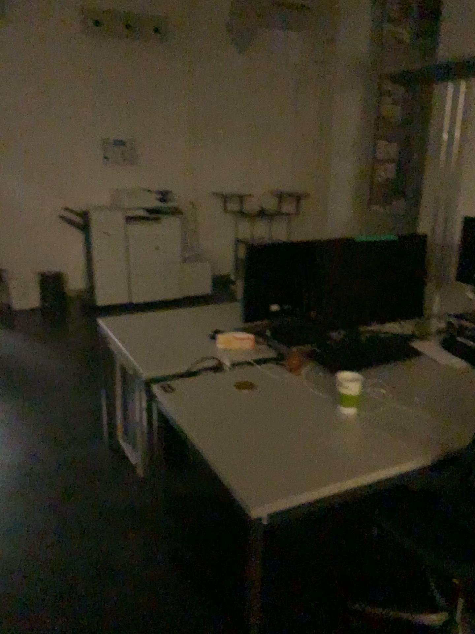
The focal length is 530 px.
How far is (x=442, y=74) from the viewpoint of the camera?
2305 millimetres

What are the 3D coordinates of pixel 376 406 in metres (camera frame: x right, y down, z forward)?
(0.48, 0.33, 1.82)

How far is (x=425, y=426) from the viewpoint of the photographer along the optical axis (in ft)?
5.53

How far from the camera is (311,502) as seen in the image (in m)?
1.36

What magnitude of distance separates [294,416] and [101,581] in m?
1.00

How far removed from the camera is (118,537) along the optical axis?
222cm

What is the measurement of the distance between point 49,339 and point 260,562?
131 inches

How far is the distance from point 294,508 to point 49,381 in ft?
8.85

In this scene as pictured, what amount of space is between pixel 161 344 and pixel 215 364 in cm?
36

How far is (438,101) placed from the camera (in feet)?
11.9

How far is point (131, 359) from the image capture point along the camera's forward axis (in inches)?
93.3

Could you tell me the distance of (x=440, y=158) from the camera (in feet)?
11.9

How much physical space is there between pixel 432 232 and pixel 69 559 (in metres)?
2.96

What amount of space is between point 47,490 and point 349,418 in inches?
62.2

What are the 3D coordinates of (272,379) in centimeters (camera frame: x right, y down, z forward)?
(14, 26, 203)

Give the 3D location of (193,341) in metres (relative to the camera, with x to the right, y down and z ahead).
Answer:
(-0.20, 0.14, 2.41)

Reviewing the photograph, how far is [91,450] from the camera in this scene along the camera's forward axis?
9.40 feet

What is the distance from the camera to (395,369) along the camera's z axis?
6.97 ft
